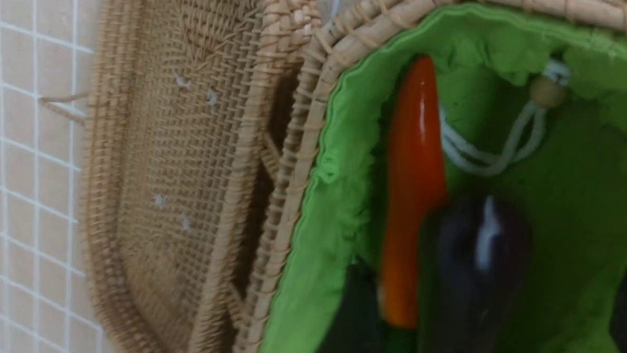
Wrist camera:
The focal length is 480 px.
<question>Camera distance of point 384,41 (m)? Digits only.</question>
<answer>0.145</answer>
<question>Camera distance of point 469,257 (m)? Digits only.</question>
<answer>0.205</answer>
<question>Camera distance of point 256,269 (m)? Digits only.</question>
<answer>0.181</answer>
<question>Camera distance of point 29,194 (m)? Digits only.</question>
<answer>0.452</answer>
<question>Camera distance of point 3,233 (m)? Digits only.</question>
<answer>0.484</answer>
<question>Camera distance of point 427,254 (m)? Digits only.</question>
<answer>0.218</answer>
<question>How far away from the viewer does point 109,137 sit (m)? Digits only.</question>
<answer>0.320</answer>
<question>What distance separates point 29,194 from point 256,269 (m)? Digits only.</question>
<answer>0.367</answer>
